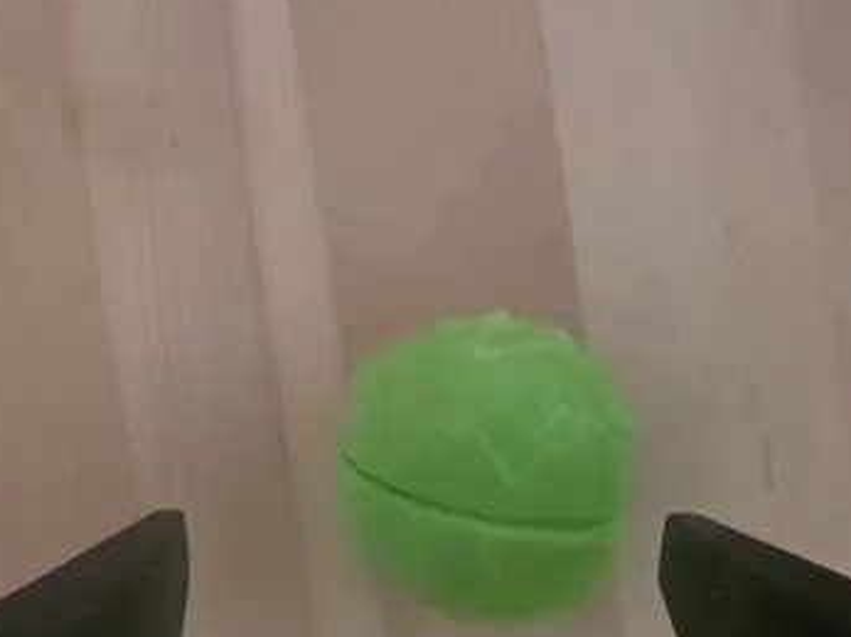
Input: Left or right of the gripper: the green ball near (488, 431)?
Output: right
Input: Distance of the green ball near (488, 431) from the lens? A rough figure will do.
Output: 119 millimeters
